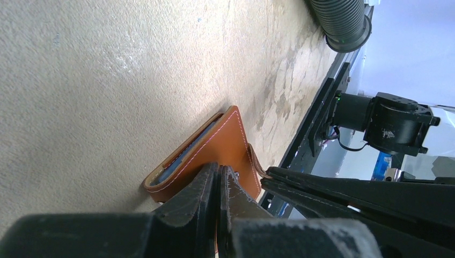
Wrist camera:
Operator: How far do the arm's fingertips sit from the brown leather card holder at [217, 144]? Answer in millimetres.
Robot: From the fingertips, the distance to the brown leather card holder at [217, 144] comes to 16 mm.
